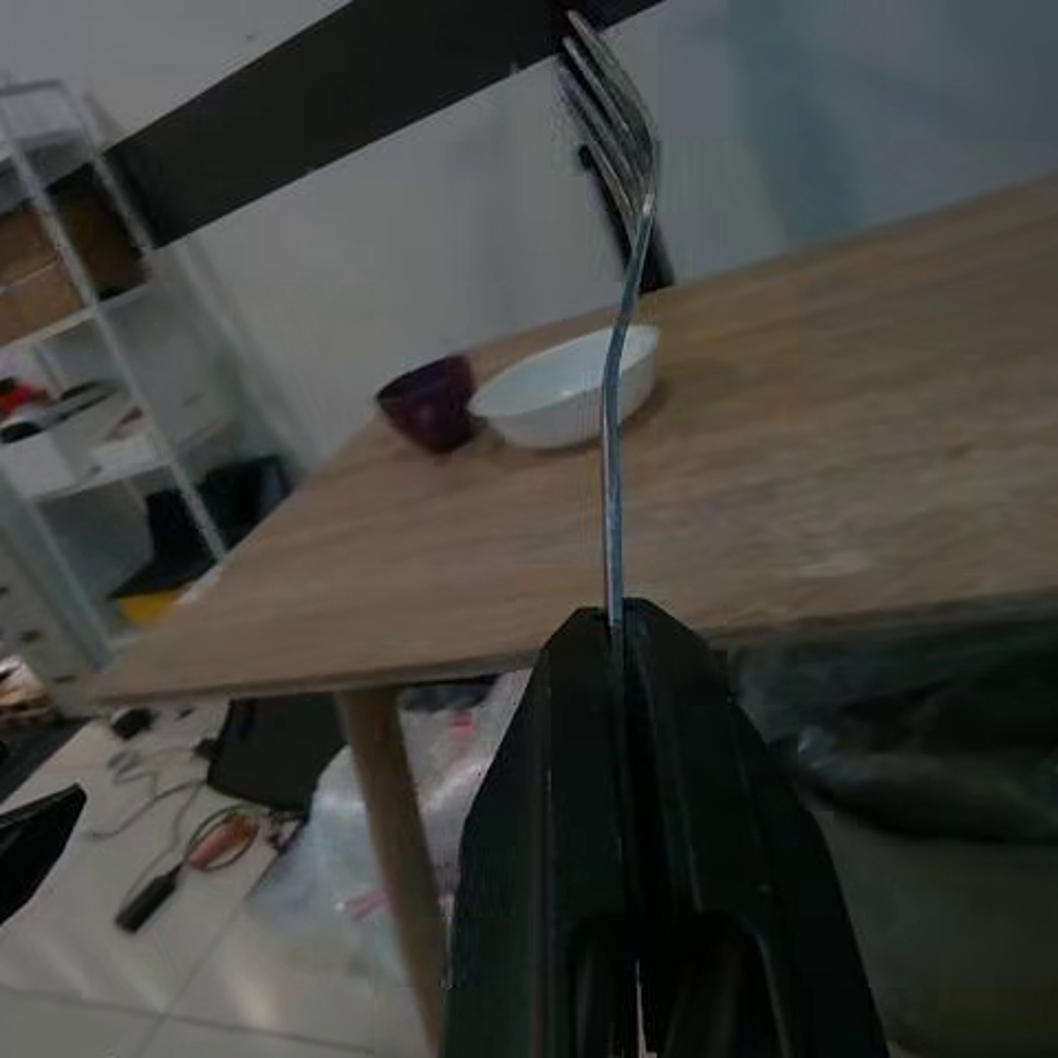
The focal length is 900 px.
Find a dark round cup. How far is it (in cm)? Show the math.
Location: (424, 402)
Edges: (395, 426), (472, 392)
Size in pixels = sqrt((472 - 395)^2 + (426 - 392)^2) = 84 px
Actual size ≈ 6.8 cm
Depth = focal length * actual size / size in pixels = 900 * 6.8 / 84 = 72.9 cm
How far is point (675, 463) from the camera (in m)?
0.544
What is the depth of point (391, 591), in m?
0.549
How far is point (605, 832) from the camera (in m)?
0.074
